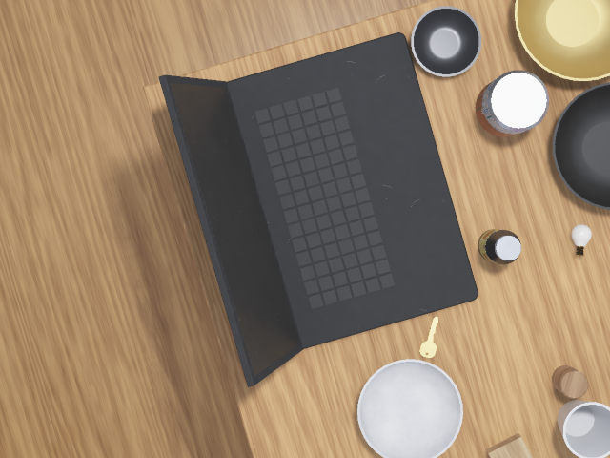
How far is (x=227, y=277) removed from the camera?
1.323 m

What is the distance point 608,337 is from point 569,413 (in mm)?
138

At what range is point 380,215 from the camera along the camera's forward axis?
1.520m

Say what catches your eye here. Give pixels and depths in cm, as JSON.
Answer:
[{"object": "bowl", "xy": [446, 41], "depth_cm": 152.5}, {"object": "cylinder", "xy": [570, 382], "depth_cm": 148.1}]

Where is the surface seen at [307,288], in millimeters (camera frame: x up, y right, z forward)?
(-76, 3, 1521)

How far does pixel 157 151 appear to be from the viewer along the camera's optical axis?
93.59 inches

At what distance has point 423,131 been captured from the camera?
151.9 centimetres

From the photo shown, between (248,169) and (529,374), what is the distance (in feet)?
1.474

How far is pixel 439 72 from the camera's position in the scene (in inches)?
59.46

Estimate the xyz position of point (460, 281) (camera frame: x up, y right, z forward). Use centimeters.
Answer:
(-6.8, 20.0, 152.2)

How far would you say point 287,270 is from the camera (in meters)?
1.521

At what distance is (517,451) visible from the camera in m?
1.513

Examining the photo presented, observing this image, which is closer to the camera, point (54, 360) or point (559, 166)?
point (559, 166)

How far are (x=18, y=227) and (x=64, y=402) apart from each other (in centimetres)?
36.2

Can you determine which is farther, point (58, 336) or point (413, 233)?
point (58, 336)

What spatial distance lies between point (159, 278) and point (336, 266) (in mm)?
924

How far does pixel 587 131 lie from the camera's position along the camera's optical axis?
152.6 cm
